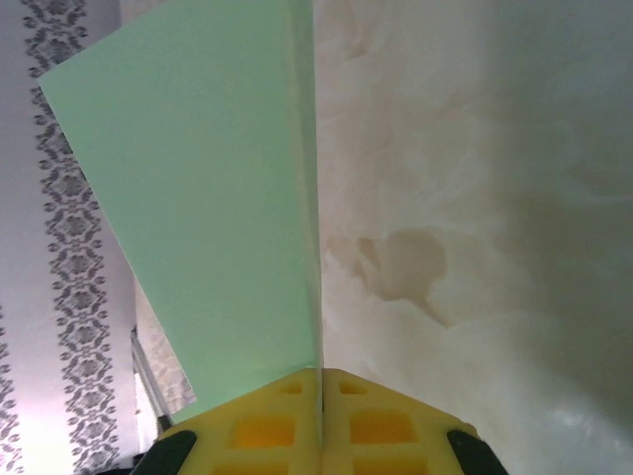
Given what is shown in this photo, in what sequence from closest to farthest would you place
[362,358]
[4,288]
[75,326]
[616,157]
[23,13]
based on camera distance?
[616,157], [362,358], [23,13], [4,288], [75,326]

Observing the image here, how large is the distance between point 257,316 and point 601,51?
0.326 feet

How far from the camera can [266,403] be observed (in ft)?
0.240

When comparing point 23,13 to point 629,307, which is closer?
point 629,307

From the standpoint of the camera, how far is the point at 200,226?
104 millimetres

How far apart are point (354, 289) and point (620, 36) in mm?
106

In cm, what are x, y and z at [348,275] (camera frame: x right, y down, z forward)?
(1.3, 1.5, 15.5)

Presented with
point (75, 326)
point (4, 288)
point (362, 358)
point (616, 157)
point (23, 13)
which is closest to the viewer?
point (616, 157)

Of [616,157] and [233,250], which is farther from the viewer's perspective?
[233,250]

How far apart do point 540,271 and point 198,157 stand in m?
0.087

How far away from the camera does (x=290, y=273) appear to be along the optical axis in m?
0.103

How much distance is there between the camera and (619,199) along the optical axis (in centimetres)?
7.8

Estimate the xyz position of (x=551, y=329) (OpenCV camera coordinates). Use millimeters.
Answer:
(55, 22, 92)

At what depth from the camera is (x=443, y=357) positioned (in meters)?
0.119

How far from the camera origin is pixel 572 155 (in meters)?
0.085

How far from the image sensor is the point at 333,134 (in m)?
0.154

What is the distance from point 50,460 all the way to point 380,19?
2.636 feet

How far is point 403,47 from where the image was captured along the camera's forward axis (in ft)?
0.398

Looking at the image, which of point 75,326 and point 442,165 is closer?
point 442,165

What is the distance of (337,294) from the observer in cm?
16.2

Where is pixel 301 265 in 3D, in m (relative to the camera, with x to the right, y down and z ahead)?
(-0.004, 0.007, 0.101)

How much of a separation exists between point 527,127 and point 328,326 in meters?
0.110

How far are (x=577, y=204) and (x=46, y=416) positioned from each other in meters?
0.772
